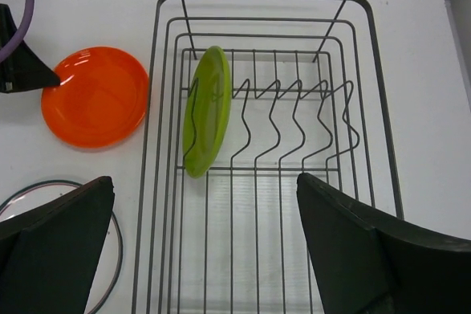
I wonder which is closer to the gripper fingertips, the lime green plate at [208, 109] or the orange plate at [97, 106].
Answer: the lime green plate
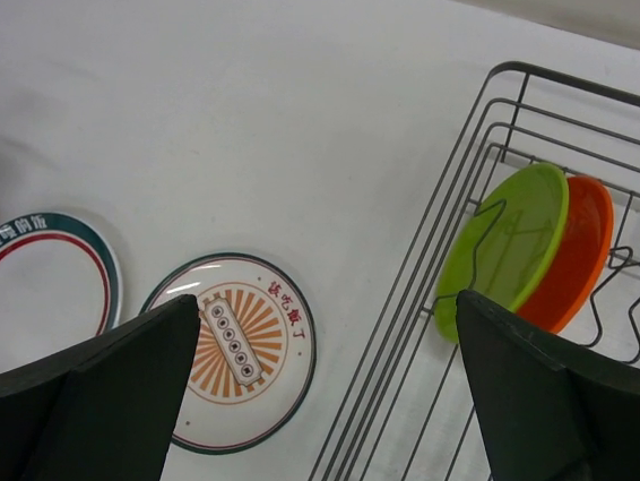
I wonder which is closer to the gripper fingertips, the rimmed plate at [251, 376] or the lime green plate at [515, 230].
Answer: the lime green plate
